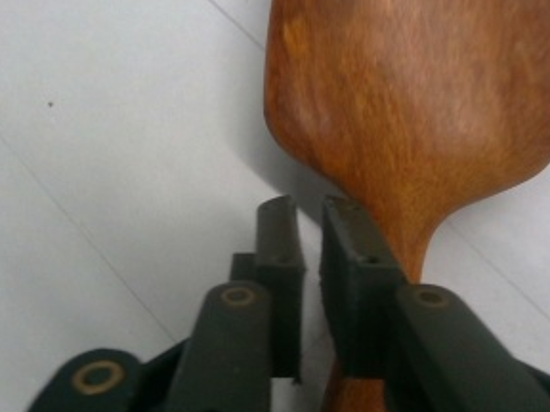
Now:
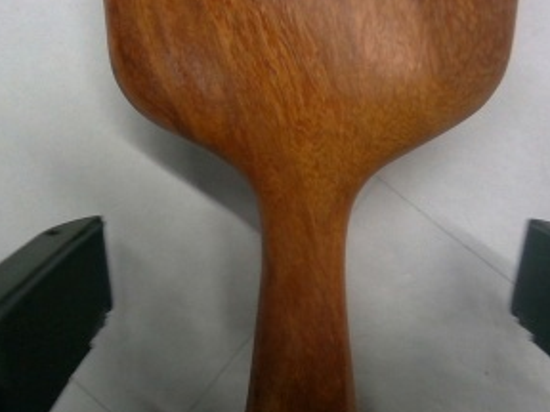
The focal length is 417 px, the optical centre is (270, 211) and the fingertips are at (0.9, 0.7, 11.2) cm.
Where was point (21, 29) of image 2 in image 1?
[174, 68]
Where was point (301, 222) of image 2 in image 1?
[395, 242]
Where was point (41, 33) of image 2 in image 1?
[188, 72]
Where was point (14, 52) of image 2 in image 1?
[165, 84]
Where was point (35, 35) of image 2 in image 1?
[183, 73]
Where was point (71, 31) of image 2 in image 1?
[212, 74]
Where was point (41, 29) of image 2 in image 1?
[189, 69]
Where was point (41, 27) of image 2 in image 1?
[189, 68]
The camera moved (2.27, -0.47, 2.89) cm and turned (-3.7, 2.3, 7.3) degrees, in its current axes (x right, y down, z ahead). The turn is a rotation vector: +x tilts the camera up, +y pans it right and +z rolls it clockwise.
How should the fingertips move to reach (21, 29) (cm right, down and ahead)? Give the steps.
Same point in image 1: (174, 68)
Lens distortion: small
Without the rotation = (174, 68) rotated by (3.7, -2.3, -7.3) degrees = (134, 51)
Parallax in x = 134 - 21 = 113 px
Pixels from centre = 134 - 270 = -136 px
Depth = (focal length * move right - pixels from centre * move ahead) / parallax = (417 * 2.27 - (-136) * 2.89) / 113 = (946.59 - (-393.04)) / 113 = 1339.63 / 113 = 11.9 cm
Right of the camera = (x - centre x) * depth / focal length = (21 - 270) * 11.9 / 417 = -7.1 cm
Down from the camera = (y - centre y) * depth / focal length = (29 - 211) * 11.9 / 417 = -5.2 cm
From the fingertips = (right, down, depth) - fingertips = (-7.1, -5.2, 11.9) - (0.9, 0.7, 11.2) = (-8.0, -5.9, 0.7) cm
If I closed now, would that point be between the fingertips? no
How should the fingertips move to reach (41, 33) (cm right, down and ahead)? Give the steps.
Same point in image 1: (188, 72)
Lens distortion: small
Without the rotation = (188, 72) rotated by (3.7, -2.3, -7.3) degrees = (149, 53)
Parallax in x = 149 - 41 = 108 px
Pixels from centre = 149 - 270 = -121 px
Depth = (focal length * move right - pixels from centre * move ahead) / parallax = (417 * 2.27 - (-121) * 2.89) / 108 = (946.59 - (-349.69)) / 108 = 1296.28 / 108 = 12.0 cm
Right of the camera = (x - centre x) * depth / focal length = (41 - 270) * 12.0 / 417 = -6.6 cm
Down from the camera = (y - centre y) * depth / focal length = (33 - 211) * 12.0 / 417 = -5.1 cm
From the fingertips = (right, down, depth) - fingertips = (-6.6, -5.1, 12.0) - (0.9, 0.7, 11.2) = (-7.5, -5.8, 0.8) cm
If I closed now, would that point be between the fingertips? no
